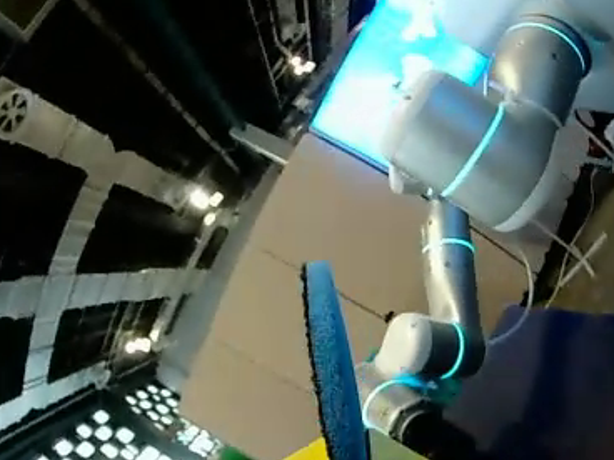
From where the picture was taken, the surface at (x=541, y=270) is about 2.01 meters away.
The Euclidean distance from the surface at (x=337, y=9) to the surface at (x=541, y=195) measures 7.75 meters.
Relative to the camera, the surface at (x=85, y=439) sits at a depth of 5.31 meters.
